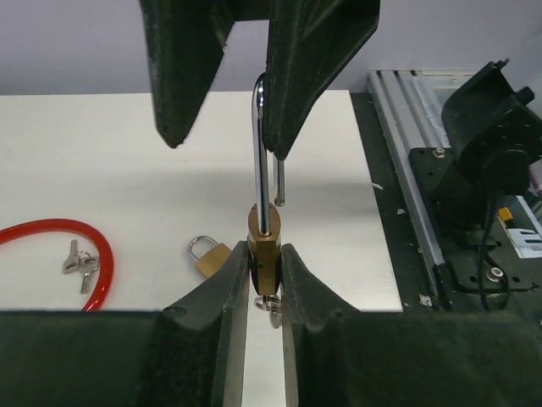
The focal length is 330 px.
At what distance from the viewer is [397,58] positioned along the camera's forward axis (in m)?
0.558

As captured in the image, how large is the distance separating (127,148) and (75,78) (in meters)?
0.251

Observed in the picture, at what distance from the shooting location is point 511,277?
0.308 m

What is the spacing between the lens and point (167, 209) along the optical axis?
0.383m

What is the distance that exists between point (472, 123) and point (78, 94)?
0.579 meters

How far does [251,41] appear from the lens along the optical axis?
1.761 feet

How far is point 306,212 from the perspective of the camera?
37.6 centimetres

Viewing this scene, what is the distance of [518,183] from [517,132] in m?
0.048

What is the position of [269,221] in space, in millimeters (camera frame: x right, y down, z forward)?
(-1, 5, 116)

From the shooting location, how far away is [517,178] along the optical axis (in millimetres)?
267

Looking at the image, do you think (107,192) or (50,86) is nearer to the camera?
(107,192)

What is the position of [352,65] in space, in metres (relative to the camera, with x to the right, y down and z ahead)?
(0.138, -0.246, 0.567)

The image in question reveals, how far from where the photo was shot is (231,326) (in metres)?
0.067

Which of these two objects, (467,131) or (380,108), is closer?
(467,131)

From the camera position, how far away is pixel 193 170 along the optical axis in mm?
422

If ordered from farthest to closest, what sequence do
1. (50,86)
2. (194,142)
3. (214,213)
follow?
1. (50,86)
2. (194,142)
3. (214,213)

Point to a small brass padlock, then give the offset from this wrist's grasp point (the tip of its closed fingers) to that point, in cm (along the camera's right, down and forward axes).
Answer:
(207,255), offset (-6.1, 2.8, 17.9)

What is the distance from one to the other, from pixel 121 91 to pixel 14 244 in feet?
1.155

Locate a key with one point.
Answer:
[273,309]
